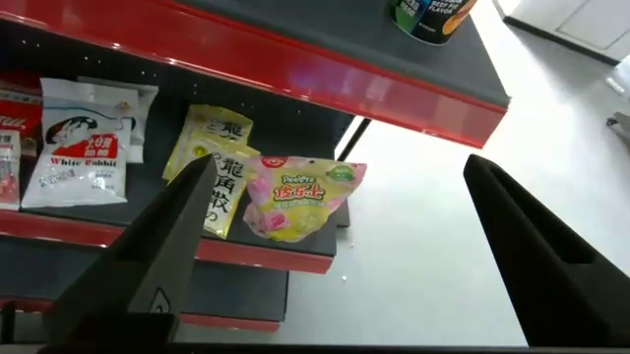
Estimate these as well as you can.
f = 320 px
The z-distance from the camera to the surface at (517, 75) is 214.2 centimetres.
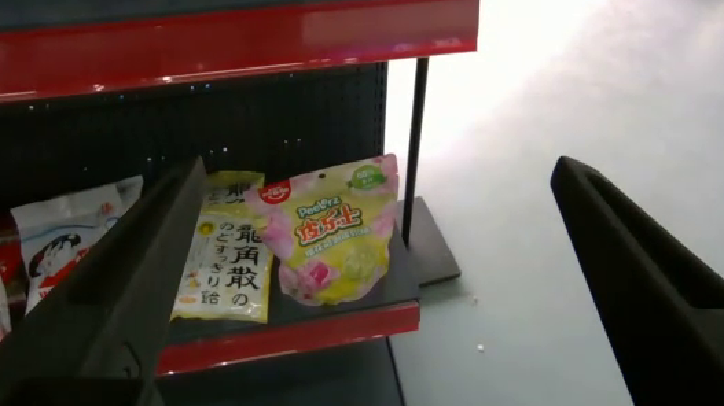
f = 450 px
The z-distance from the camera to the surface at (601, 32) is 188.8 centimetres.
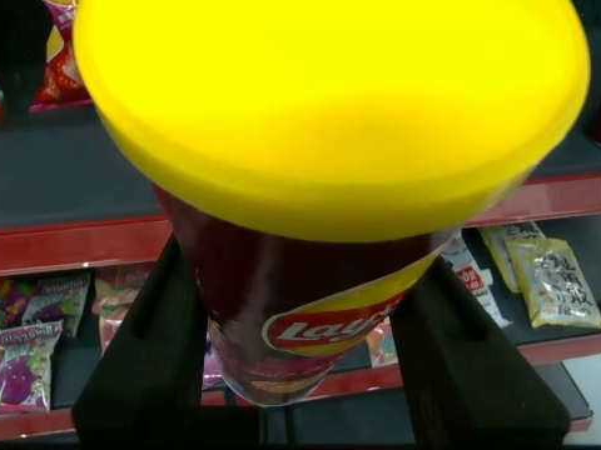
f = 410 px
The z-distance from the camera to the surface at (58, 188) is 34.2 centimetres.
